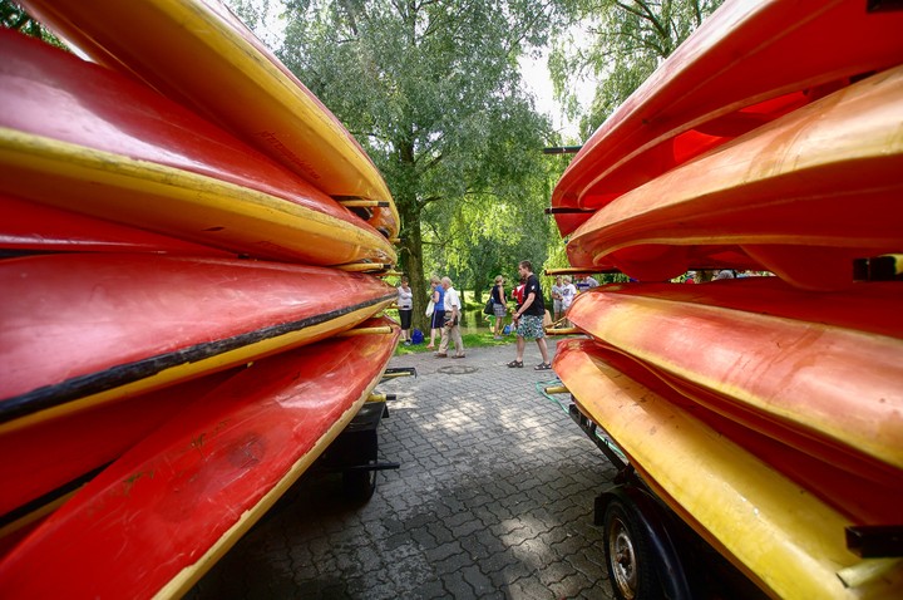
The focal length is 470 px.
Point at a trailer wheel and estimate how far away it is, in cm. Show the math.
Location: (360, 458)
Edges: (356, 501), (365, 429)
Size in pixels = √((365 − 356)² + (501 − 429)²) = 73 px
Physical size ≈ 57.9 cm
Depth = focal length × physical size ÷ size in pixels = 470 × 57.9 ÷ 73 = 372.8 cm
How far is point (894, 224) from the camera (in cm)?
215.3
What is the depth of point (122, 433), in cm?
247.1
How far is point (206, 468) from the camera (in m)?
2.394
